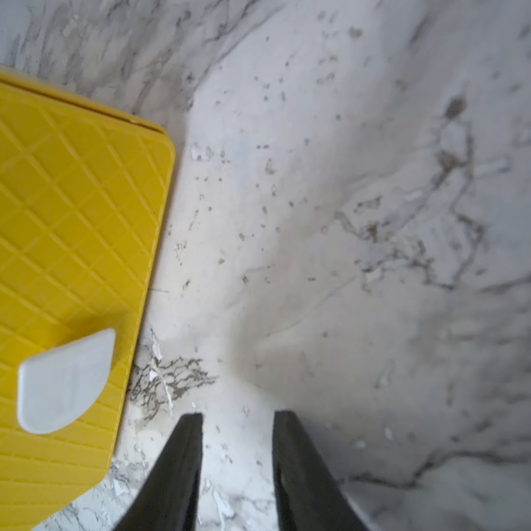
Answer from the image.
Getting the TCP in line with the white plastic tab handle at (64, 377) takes 6.2 centimeters left and 0.4 centimeters up.
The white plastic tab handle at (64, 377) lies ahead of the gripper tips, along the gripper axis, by 1.7 centimeters.
